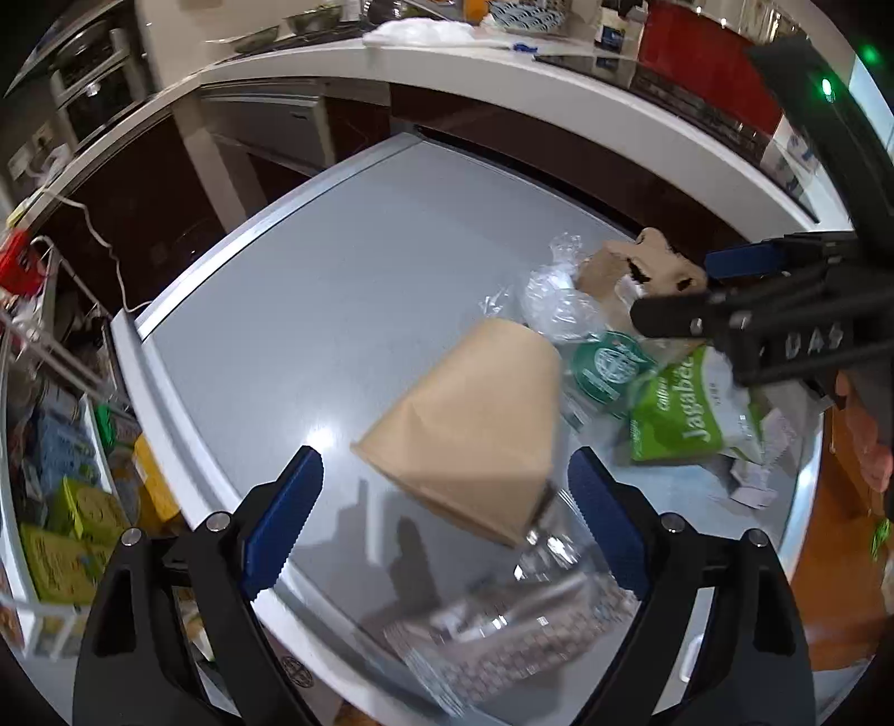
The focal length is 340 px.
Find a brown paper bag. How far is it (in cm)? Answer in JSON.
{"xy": [475, 424], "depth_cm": 13.6}
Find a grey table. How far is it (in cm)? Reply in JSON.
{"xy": [313, 312], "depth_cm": 21.9}
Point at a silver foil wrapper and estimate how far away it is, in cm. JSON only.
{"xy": [503, 631], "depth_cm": 11.9}
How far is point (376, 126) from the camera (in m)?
0.355
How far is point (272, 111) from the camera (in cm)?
43.9
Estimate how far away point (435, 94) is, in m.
0.263
